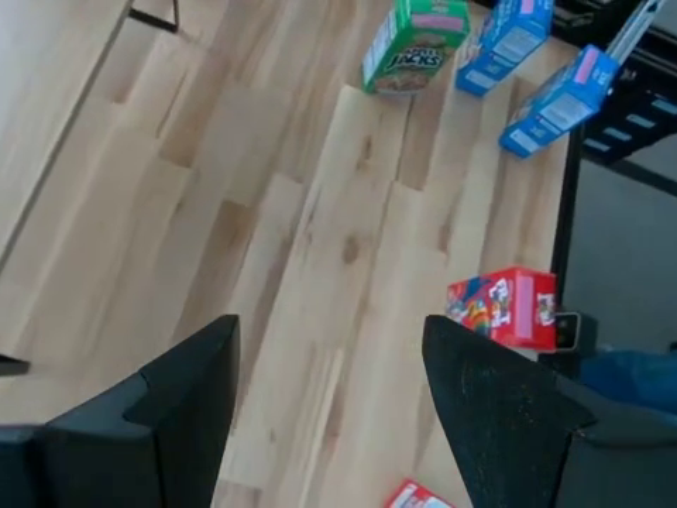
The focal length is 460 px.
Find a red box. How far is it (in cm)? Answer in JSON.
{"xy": [501, 304], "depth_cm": 42.8}
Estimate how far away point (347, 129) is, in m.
0.550
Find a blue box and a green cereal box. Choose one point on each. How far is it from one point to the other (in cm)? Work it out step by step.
Blue box: at (567, 99), depth ≈ 48.4 cm
Green cereal box: at (423, 30), depth ≈ 46.3 cm
Offset across the image ≈ 17.2 cm
Depth offset = 48.4 - 46.3 = 2.1 cm
Distance = √(offset across the image² + depth offset²) = √(17.2² + 2.1²) = 17.3 cm
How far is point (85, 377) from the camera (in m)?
0.434
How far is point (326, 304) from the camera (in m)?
0.498
